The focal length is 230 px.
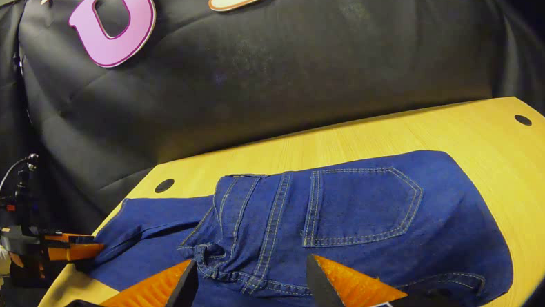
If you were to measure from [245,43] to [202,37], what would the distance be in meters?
0.09

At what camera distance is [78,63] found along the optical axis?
0.41 meters

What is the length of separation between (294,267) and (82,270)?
402 millimetres

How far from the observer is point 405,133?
36.1 cm

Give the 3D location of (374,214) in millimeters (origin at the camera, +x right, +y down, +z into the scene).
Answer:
(109, 71, 207)

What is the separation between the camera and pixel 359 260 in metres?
0.17

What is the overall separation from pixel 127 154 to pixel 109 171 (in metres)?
0.17

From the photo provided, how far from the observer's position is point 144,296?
0.248ft

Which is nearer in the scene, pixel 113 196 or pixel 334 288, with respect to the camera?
pixel 334 288

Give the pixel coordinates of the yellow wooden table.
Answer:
(532, 148)

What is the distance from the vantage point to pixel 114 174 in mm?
658

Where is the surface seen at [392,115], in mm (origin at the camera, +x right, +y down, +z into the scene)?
(272, -100, 439)

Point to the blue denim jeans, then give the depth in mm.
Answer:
[359, 224], 205 mm

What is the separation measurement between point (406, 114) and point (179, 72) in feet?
1.70

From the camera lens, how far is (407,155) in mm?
259

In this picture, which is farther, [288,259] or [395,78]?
[395,78]

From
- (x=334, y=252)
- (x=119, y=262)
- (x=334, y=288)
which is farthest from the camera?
(x=119, y=262)

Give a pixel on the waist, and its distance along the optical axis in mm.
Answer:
(235, 238), 230 mm

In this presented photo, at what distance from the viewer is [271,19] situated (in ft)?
1.18

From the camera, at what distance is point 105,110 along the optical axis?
1.660 ft
